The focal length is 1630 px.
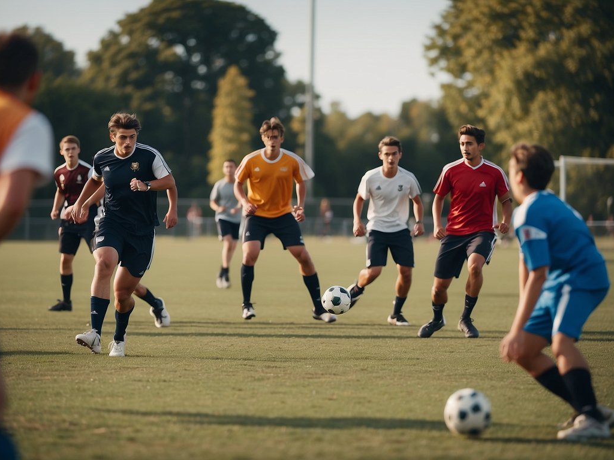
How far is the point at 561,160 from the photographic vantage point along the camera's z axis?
2093 inches

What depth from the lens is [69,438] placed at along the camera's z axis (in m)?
8.75

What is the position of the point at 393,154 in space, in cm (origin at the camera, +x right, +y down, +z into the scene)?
(103, -91, 1957)

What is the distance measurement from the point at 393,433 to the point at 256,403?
1736 millimetres

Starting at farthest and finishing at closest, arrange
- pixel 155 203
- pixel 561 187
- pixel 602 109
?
pixel 602 109, pixel 561 187, pixel 155 203

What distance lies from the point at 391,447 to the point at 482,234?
947cm

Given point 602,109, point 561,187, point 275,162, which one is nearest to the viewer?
point 275,162

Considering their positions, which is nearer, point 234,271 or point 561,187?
point 234,271

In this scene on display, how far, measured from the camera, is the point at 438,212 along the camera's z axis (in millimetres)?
18707

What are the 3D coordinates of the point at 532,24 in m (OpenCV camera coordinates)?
(10.65, -9.72, 77.11)

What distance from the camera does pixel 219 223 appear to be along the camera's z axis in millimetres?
31222

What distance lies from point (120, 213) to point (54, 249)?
48.0 m

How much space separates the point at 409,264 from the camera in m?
19.6

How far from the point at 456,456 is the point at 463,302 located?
17858mm

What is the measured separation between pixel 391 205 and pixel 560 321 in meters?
11.1

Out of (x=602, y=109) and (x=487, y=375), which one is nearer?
(x=487, y=375)

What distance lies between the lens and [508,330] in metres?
18.6

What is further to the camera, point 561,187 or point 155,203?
point 561,187

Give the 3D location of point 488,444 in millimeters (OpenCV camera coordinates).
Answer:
(966, 1145, 8701)

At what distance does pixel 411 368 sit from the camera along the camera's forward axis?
44.1 ft

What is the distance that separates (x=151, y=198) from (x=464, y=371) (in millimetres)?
3853

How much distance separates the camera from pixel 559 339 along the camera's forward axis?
8850mm

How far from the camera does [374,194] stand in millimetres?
20068
